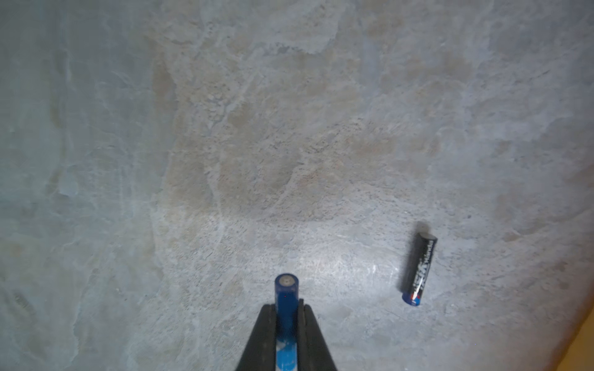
Is the distance from the camera to the surface at x=356, y=302 smaller than the distance from the camera to the surface at x=249, y=46? Format: JSON
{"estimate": false}
Has the surface at x=54, y=133 got more than 5.7 cm of space between it and the camera? Format: JSON
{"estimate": true}
Is the surface at x=410, y=191 nearer to the camera than the surface at x=365, y=356, or the other way round? Format: JSON
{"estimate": "surface at x=410, y=191"}
Give the depth of the surface at x=407, y=214 relative to the camera. Use cm. Format: JSON
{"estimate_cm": 12.1}
Checking: how far is the surface at x=163, y=168 from my camera right now in cm? Format: JSON
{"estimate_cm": 12.8}
